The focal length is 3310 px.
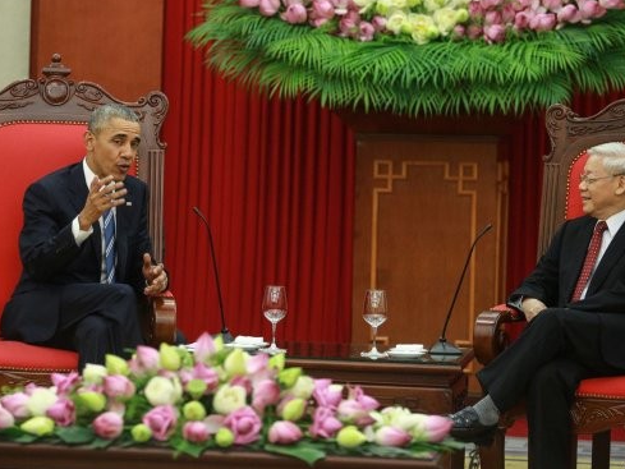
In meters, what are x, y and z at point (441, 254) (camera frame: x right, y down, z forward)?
(0.47, 0.07, 12.08)

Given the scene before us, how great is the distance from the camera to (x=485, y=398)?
9.26m

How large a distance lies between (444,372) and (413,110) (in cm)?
286

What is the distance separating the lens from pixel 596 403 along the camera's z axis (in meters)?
9.02

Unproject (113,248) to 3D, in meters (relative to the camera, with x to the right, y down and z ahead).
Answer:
(-0.60, 0.04, 9.93)

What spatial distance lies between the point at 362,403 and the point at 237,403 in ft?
1.05

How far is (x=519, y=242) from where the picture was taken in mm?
13645

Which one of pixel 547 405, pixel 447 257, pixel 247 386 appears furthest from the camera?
pixel 447 257

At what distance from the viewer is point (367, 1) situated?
11436mm

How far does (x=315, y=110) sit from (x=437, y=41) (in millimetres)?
2484

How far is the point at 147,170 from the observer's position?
1041cm

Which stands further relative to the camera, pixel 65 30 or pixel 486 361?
pixel 65 30

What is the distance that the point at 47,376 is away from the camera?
9.31 m

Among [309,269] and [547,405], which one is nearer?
[547,405]

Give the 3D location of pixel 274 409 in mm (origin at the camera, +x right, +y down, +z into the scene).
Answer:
(-72, 329, 6213)

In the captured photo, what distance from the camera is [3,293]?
398 inches

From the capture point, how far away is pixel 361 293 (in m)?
12.0

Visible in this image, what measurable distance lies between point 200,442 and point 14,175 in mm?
4316

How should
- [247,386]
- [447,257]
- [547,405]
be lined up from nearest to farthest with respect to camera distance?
[247,386] → [547,405] → [447,257]

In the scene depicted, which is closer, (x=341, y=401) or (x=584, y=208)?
(x=341, y=401)

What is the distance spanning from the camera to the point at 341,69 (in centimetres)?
1121

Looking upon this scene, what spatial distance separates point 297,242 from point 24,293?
14.3 ft

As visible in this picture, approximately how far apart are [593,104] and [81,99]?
3.49 meters
